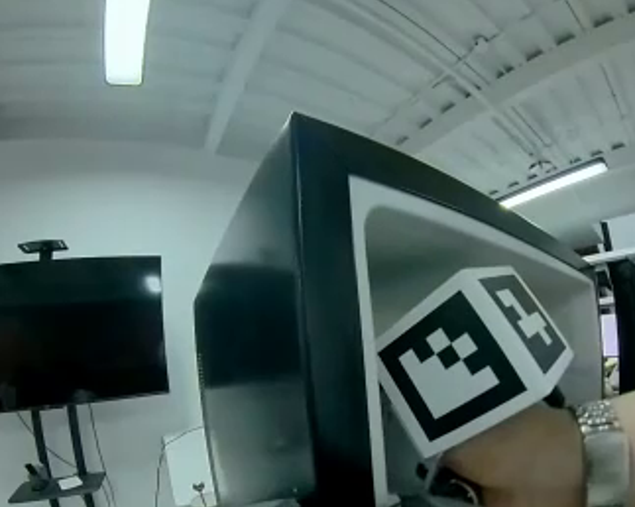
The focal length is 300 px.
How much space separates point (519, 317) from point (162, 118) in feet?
8.462

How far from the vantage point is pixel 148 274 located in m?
1.493

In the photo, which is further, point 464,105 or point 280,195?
point 464,105

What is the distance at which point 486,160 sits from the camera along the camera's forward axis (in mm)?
2724

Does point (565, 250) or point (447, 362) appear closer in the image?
point (447, 362)

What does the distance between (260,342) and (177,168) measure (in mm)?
2426

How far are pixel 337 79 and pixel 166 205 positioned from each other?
1425 mm

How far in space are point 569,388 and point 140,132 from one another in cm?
268.8

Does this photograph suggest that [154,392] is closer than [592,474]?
No

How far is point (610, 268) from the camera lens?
275mm

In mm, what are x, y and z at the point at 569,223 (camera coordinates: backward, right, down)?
(-2889, 2865, -558)

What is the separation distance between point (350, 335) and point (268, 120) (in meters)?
2.545

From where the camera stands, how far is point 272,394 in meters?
0.118

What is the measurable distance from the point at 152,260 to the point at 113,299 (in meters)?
0.285

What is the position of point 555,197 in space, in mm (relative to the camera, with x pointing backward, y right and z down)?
(-2887, 2617, -813)

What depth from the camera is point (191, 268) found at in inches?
78.96

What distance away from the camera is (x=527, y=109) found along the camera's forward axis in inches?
80.68

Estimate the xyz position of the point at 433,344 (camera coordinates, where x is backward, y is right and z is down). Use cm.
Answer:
(-12.0, 5.1, 3.9)

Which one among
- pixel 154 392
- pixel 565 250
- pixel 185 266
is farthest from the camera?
pixel 185 266

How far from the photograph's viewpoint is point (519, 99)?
1.801 meters

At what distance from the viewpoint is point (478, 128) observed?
234.3 cm

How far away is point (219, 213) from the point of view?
225.9 cm

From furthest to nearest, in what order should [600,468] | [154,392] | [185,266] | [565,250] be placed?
[185,266], [154,392], [565,250], [600,468]
